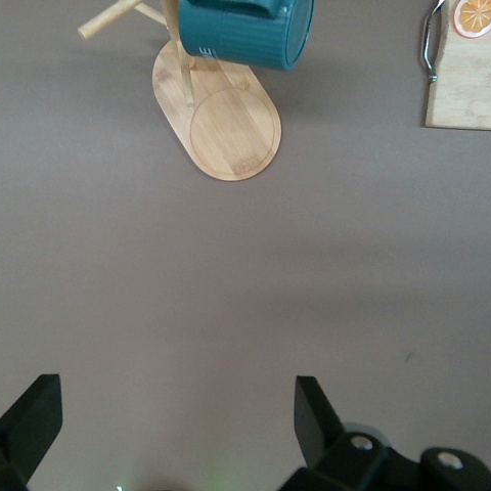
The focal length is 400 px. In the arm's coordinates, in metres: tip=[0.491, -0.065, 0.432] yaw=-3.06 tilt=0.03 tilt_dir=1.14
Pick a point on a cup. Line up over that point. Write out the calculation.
Cup: pixel (246, 33)
Spot straight below the gripper: (201, 257)
Offset right in the picture ~ 0.047 m
Offset up in the picture ~ 0.218 m
Picture right, in the arm's axes = (cos(yaw), sin(yaw)) = (cos(-3.06), sin(-3.06)) = (-0.997, -0.082)
Picture up, in the arm's axes = (-sin(yaw), cos(yaw)) = (0.082, -0.997)
Move = offset right * picture right + offset up * picture up = 0.047 * (-0.997, -0.082) + 0.218 * (0.082, -0.997) = (-0.029, -0.221) m
Goal = tip + move = (0.491, -0.065) + (-0.029, -0.221) = (0.462, -0.286) m
Length of the move = sqrt((-0.029)**2 + (-0.221)**2) = 0.223 m
Lined up to begin with (within 0.02 m)? 0.223 >= 0.02, so no
